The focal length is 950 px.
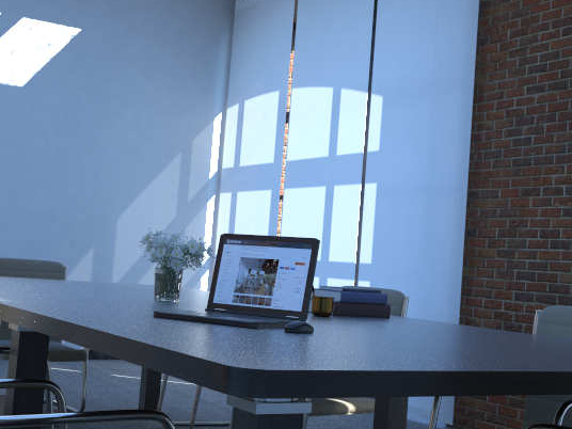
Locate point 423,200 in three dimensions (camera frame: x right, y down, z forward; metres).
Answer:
(0.98, -0.10, 6.71)

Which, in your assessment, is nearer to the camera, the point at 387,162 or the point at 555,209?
the point at 555,209

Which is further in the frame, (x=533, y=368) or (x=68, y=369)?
(x=68, y=369)

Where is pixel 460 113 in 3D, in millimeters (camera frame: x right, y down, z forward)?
(1201, -694, 6442)

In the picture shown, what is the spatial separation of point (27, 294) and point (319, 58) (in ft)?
15.7

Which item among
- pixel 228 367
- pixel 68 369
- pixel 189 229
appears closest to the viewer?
pixel 228 367

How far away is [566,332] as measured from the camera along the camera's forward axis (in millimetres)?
3551

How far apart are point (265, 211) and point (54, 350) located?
3333 mm

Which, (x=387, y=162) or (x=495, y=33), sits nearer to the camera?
(x=495, y=33)

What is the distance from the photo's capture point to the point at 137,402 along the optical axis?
652 cm

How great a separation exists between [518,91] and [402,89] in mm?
1165

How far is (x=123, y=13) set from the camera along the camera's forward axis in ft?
30.1

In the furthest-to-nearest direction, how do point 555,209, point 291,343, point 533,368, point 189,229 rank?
point 189,229
point 555,209
point 291,343
point 533,368

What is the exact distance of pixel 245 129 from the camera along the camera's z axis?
362 inches

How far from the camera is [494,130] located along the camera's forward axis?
6.24 meters

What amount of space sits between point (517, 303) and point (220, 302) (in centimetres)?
325

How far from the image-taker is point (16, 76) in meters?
8.66

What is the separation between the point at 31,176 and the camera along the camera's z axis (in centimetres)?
872

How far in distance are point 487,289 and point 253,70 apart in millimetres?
3914

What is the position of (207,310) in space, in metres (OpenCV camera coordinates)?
(-0.26, 0.32, 3.15)

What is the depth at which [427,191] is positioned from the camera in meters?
6.68

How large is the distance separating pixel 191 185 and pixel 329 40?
2.31 metres

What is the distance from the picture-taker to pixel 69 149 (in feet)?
29.2
